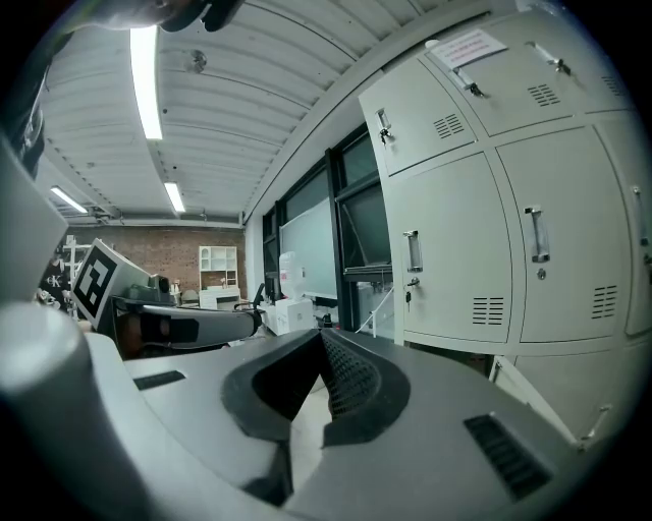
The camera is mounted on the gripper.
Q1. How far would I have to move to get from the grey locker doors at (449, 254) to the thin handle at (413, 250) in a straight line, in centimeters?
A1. 9.2 cm.

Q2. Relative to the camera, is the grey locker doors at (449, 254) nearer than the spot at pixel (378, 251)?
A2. Yes.

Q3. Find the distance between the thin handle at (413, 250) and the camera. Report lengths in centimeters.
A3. 36.8 cm.

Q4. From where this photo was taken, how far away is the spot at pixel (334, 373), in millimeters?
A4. 84 mm.

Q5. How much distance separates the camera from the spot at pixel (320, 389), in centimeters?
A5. 116.2 cm.

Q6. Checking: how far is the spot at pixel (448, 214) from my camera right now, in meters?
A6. 0.294 m.

